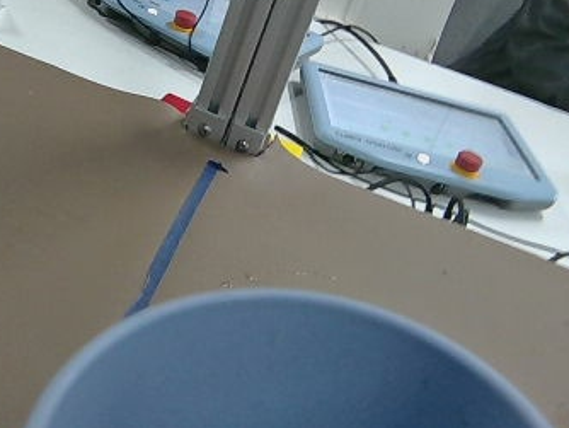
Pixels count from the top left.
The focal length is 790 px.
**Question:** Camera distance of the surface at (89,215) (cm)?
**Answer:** 50.1 centimetres.

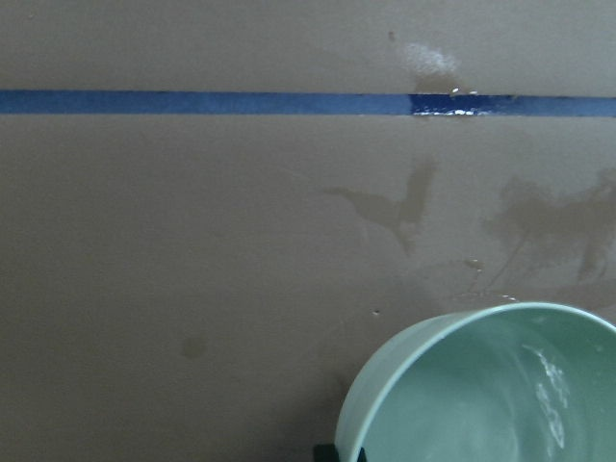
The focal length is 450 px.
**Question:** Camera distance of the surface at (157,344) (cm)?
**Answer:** 18.2 centimetres.

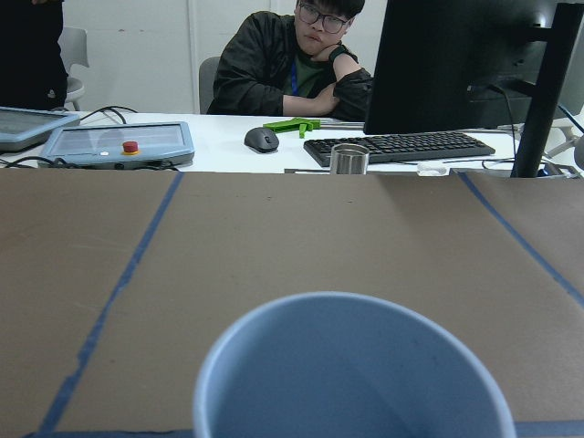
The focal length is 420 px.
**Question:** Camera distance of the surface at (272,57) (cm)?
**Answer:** 127.8 centimetres.

